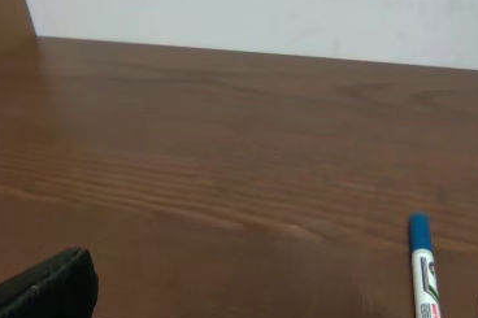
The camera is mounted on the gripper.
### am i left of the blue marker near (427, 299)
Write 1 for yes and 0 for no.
1

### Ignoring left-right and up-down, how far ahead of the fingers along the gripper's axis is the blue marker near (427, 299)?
11.7 centimeters

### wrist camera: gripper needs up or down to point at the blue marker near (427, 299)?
Down

